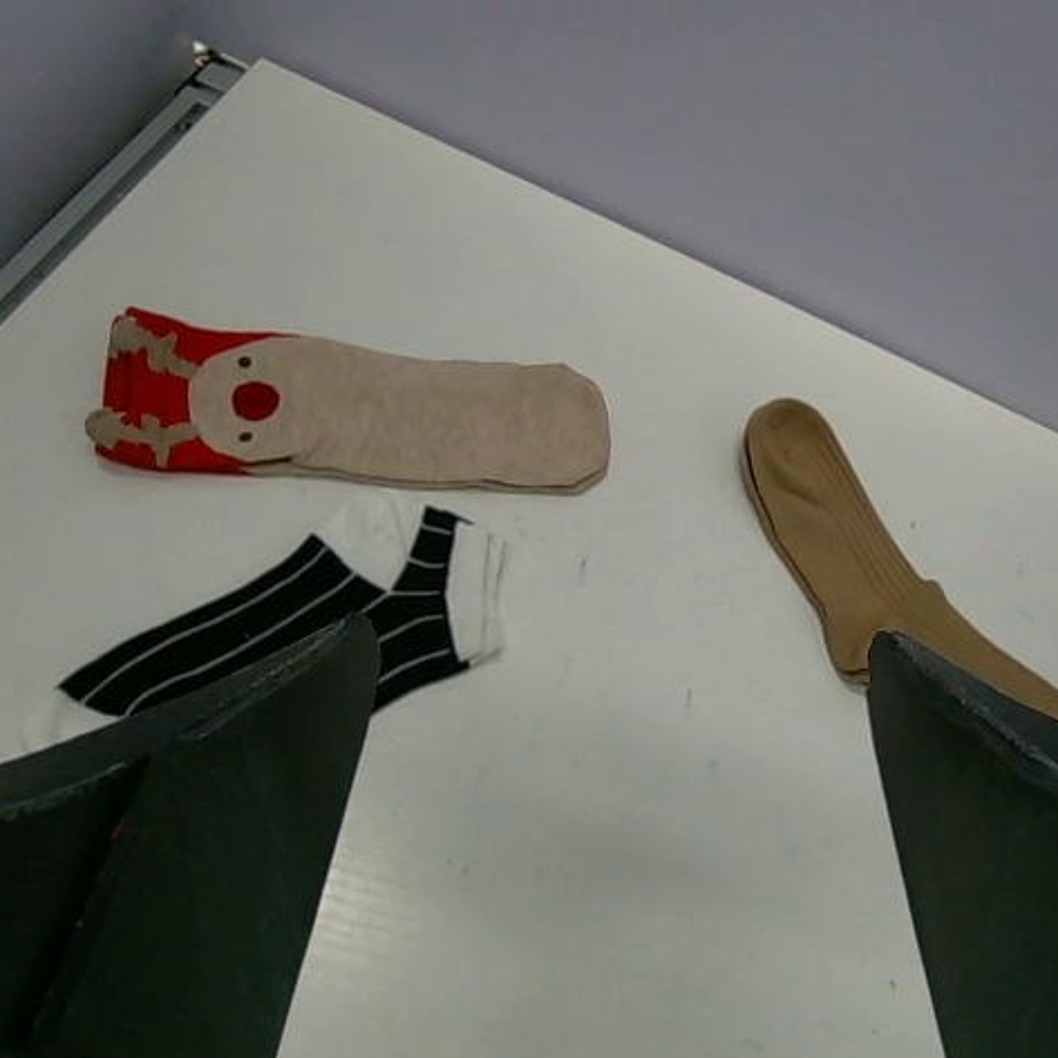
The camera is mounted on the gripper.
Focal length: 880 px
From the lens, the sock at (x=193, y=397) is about 41.1 centimeters away.
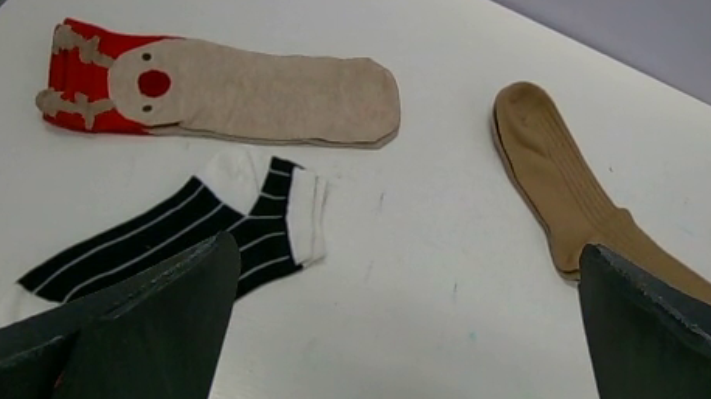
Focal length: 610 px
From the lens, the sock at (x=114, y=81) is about 41.2 centimeters away.
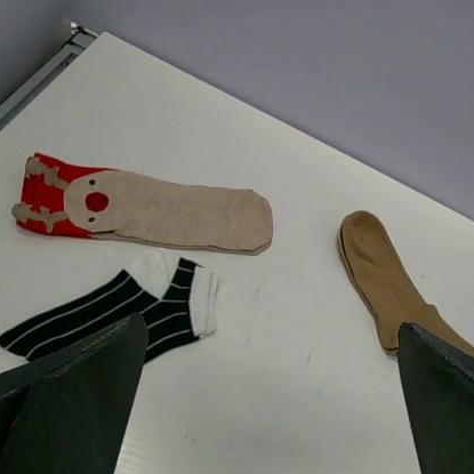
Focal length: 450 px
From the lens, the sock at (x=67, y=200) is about 41.9 centimeters away.
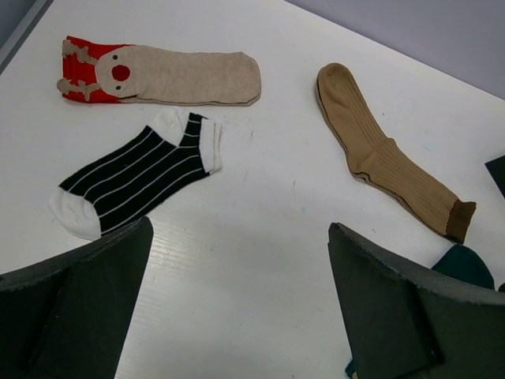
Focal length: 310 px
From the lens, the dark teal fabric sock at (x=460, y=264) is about 42.7 centimeters away.
